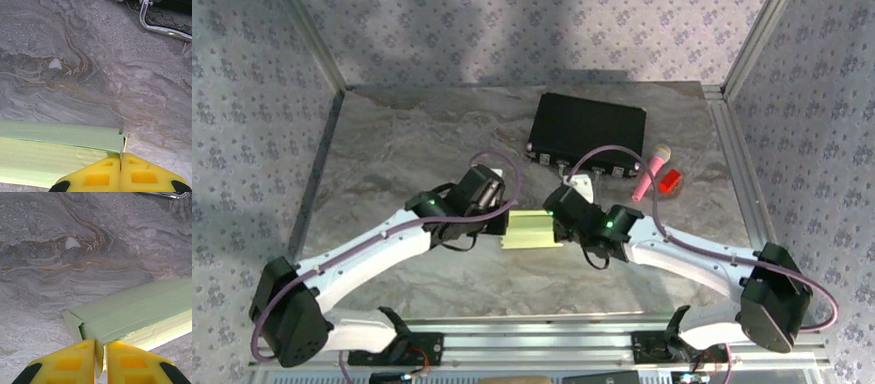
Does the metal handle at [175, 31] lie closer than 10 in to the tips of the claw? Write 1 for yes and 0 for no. 1
